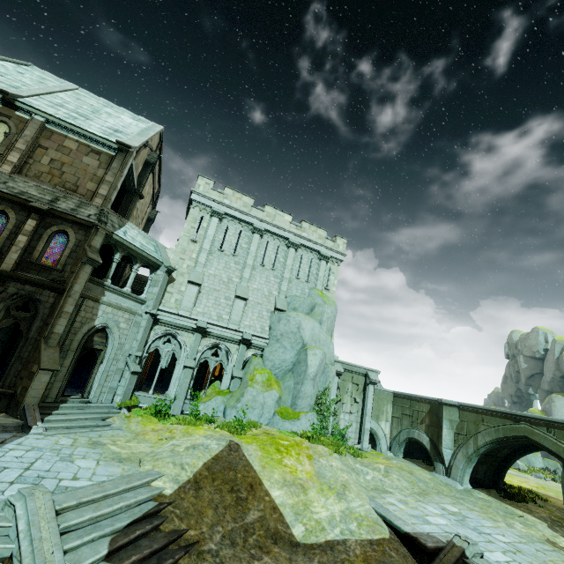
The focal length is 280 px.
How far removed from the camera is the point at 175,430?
14.1m

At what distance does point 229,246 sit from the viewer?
2155 centimetres

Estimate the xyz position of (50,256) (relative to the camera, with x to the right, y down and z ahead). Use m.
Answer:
(-13.55, -1.52, 16.52)

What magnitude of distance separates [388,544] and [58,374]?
15288mm

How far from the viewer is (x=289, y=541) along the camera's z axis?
903cm

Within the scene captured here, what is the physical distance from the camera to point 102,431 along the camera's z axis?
13.0 m

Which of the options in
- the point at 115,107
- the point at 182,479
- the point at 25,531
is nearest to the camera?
the point at 25,531

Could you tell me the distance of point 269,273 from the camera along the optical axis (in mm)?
22375

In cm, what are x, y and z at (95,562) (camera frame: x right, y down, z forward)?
(-401, 604, 607)

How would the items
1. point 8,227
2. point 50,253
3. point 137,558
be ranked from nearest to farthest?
point 137,558, point 8,227, point 50,253

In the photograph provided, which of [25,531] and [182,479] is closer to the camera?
[25,531]

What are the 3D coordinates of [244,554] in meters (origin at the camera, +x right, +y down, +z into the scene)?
(-1.06, 7.70, 7.96)

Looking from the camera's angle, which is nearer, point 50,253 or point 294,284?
point 50,253

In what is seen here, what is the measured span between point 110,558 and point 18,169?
17.8 metres

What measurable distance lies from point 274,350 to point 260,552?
39.7 feet

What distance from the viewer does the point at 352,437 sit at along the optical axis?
21594 millimetres

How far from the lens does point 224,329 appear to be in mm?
19328

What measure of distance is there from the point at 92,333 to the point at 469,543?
58.5 ft

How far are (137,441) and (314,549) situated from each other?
849cm

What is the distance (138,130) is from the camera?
1973 cm

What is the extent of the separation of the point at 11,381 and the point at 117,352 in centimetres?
460

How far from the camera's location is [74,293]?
13.4 metres

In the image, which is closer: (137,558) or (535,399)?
(137,558)
